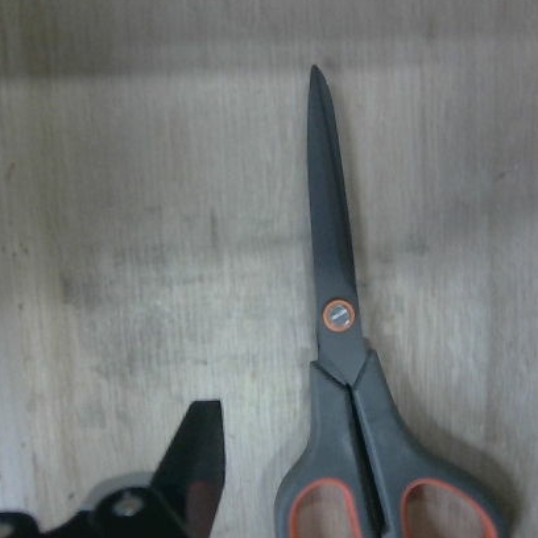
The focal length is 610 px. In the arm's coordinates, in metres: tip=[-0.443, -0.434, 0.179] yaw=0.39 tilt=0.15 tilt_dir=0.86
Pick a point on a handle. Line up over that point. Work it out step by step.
Handle: pixel (405, 467)
Going straight down, the gripper lands at: (356, 412)
Gap right in the image ≈ 0.017 m
Gap up in the image ≈ -0.020 m
Image right, in the arm's axes = (cos(yaw), sin(yaw)) = (cos(0.39), sin(0.39)) = (0.925, 0.380)
Image up, in the arm's axes = (-sin(yaw), cos(yaw)) = (-0.380, 0.925)
Move = gap right × image right + gap up × image up = 0.017 × (0.925, 0.380) + (-0.020) × (-0.380, 0.925) = (0.023, -0.012) m
Goal = tip + move = (-0.443, -0.434) + (0.023, -0.012) = (-0.420, -0.446) m
Length of the move = √(0.023² + (-0.012)²) = 0.026 m
Lined up already (within 0.02 m)? 0.026 ≥ 0.02, so no
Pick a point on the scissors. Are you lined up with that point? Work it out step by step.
Scissors: pixel (361, 454)
Going straight down, the gripper lands at: (356, 412)
Gap right in the image ≈ 0.002 m
Gap up in the image ≈ -0.016 m
Image right, in the arm's axes = (cos(yaw), sin(yaw)) = (cos(0.39), sin(0.39)) = (0.925, 0.380)
Image up, in the arm's axes = (-sin(yaw), cos(yaw)) = (-0.380, 0.925)
Move = gap right × image right + gap up × image up = 0.002 × (0.925, 0.380) + (-0.016) × (-0.380, 0.925) = (0.008, -0.014) m
Goal = tip + move = (-0.443, -0.434) + (0.008, -0.014) = (-0.435, -0.448) m
Length of the move = √(0.008² + (-0.014)²) = 0.016 m
Lined up (within 0.02 m)? 0.016 < 0.02, so yes
